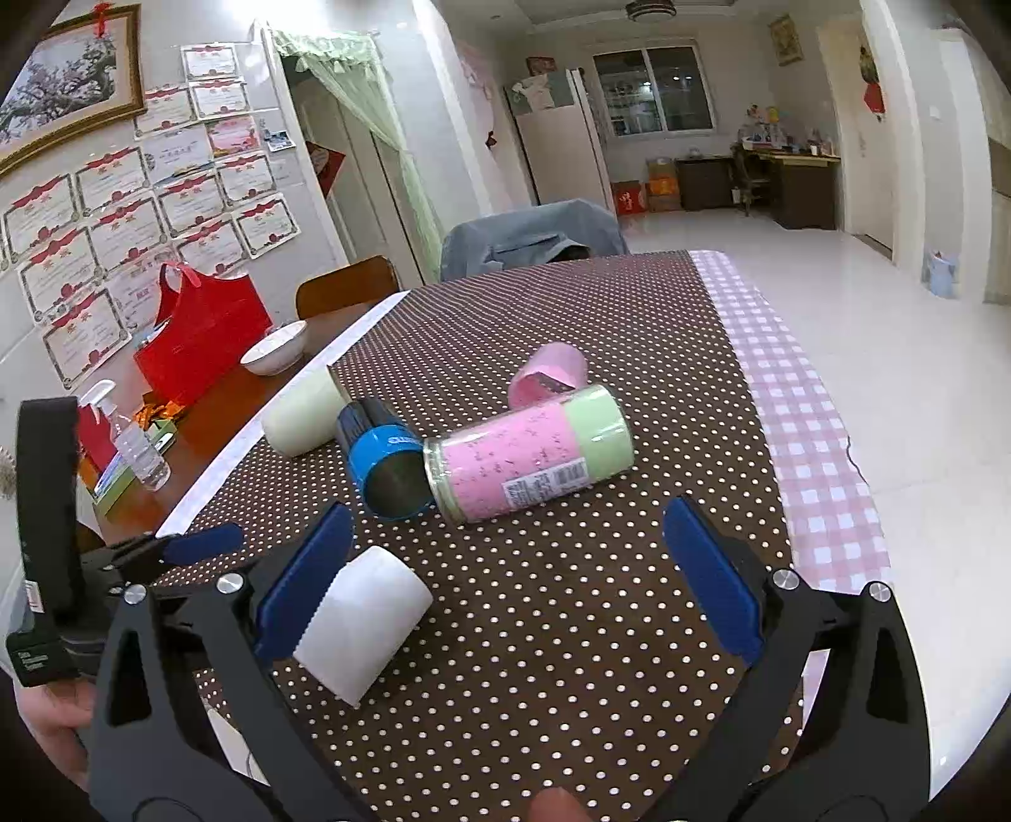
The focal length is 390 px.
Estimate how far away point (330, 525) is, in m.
0.095
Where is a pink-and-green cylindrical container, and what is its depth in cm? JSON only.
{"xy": [507, 463], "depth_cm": 23.9}
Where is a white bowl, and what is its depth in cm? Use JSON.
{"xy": [278, 349], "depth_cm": 65.6}
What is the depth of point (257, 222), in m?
1.134
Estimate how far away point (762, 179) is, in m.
2.814
